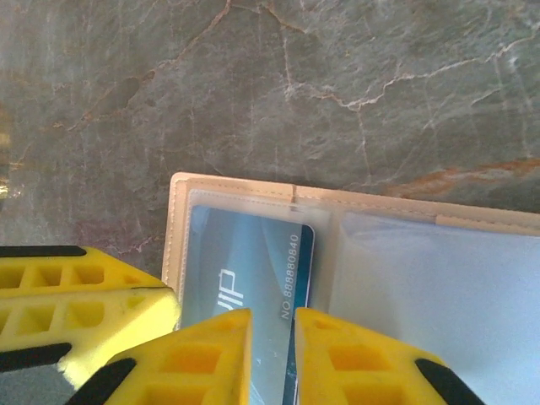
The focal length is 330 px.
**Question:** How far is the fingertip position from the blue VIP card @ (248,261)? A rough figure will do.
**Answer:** 1 in

